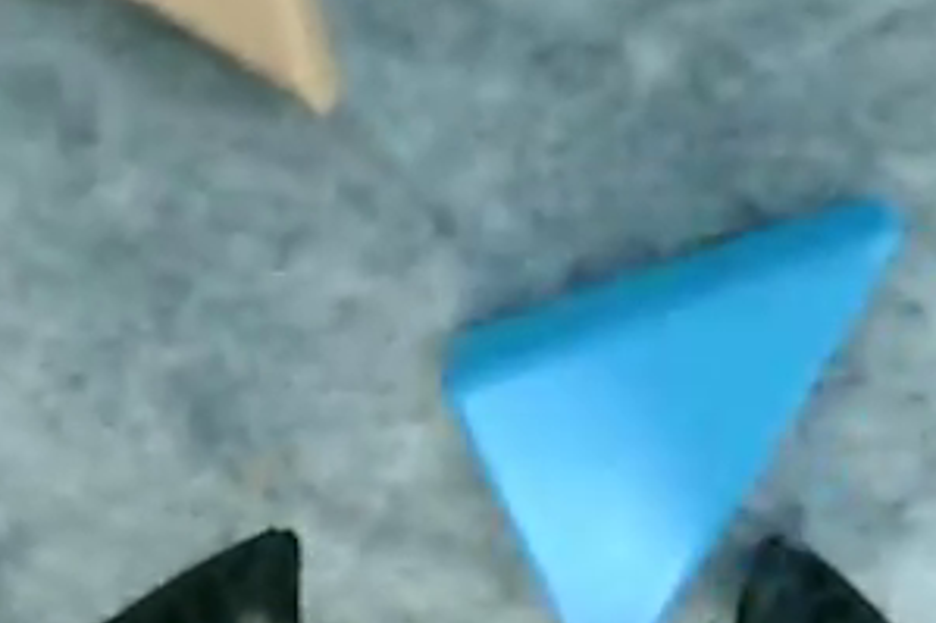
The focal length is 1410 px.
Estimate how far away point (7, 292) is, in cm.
11.6
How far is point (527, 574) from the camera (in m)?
0.12
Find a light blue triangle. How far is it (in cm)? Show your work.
Position in the image: (662, 424)
Edge pixels: (523, 310), (765, 466)
Span in pixels = √((765 - 523)² + (466 - 310)²) = 288 px
Real span ≈ 2.2 cm
Distance from the camera = focal length · real span / span in pixels = 1410 · 2.2 / 288 = 10.8 cm
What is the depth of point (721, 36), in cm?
9.9
